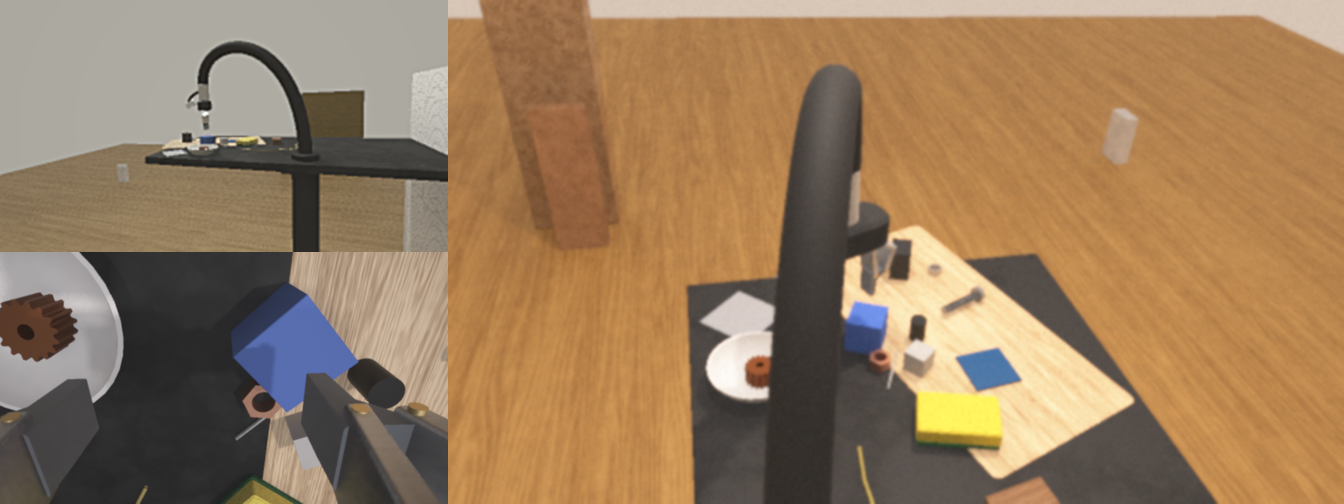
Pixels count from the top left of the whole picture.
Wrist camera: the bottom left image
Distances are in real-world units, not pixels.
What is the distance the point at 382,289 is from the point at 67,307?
197 millimetres

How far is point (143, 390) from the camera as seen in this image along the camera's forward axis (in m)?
0.20

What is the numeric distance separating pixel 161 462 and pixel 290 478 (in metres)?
0.11

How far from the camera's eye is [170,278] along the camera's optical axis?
0.544 feet

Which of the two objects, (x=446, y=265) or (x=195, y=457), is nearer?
(x=446, y=265)

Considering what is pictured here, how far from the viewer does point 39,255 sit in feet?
0.50

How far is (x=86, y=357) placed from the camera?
7.18 inches

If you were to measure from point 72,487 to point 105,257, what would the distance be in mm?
200

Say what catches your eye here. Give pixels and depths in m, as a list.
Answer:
- cap (376, 383): 0.163 m
- nut (256, 406): 0.197 m
- gear (43, 324): 0.151 m
- block (288, 345): 0.136 m
- bowl (91, 325): 0.174 m

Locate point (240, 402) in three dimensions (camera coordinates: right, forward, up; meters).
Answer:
(0.012, 0.206, -0.019)

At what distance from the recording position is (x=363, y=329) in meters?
0.18

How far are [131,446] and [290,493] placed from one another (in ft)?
0.49

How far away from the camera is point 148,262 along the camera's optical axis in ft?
0.53

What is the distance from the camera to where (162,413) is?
210mm

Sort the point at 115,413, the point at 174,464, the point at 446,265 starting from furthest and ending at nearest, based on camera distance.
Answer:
the point at 174,464 → the point at 115,413 → the point at 446,265

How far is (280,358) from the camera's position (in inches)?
5.48

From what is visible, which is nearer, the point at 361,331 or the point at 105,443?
the point at 361,331

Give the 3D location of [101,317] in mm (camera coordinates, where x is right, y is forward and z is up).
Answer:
(-76, 169, 38)
